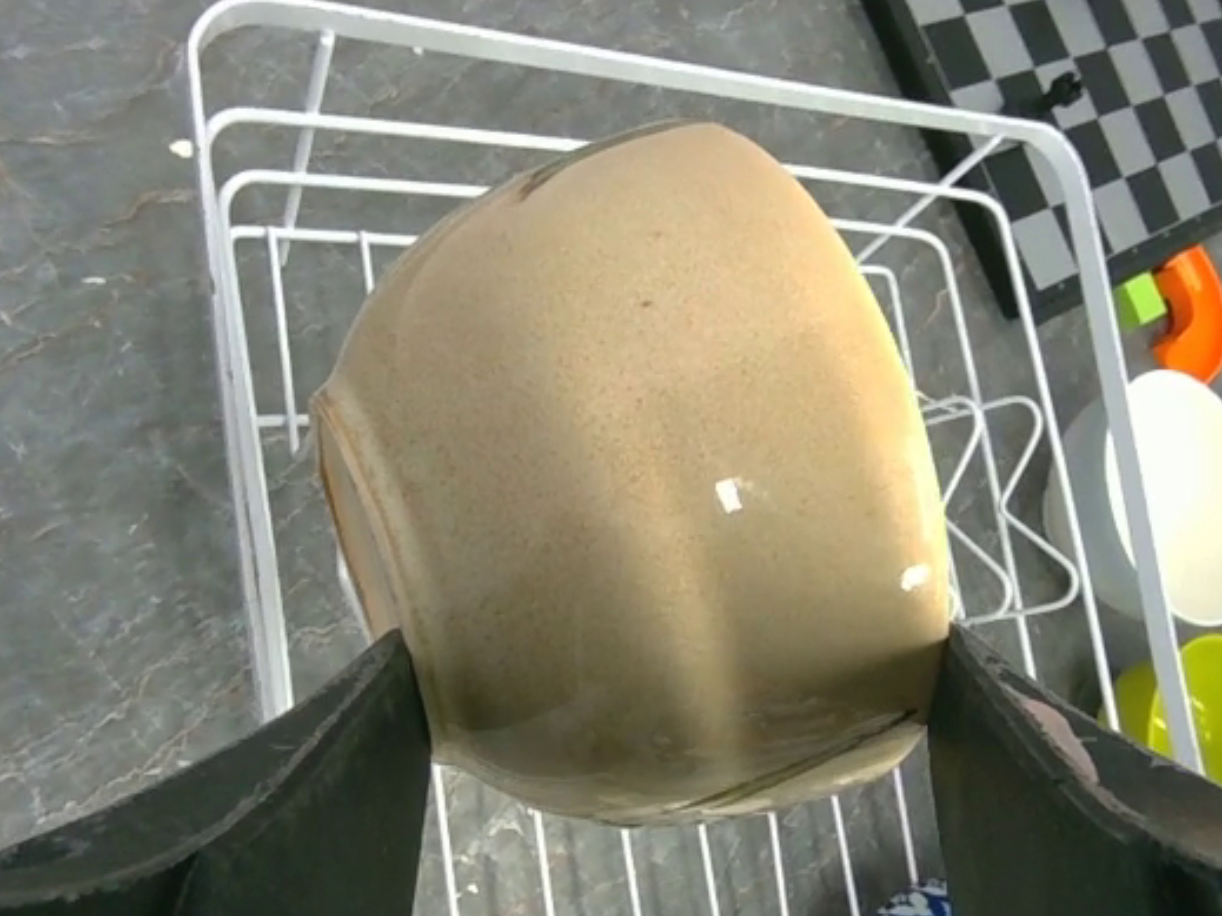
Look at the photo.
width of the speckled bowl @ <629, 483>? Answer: 7.7 centimetres
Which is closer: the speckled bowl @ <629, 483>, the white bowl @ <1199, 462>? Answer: the speckled bowl
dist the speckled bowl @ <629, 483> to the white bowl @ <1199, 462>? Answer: 44.7 centimetres
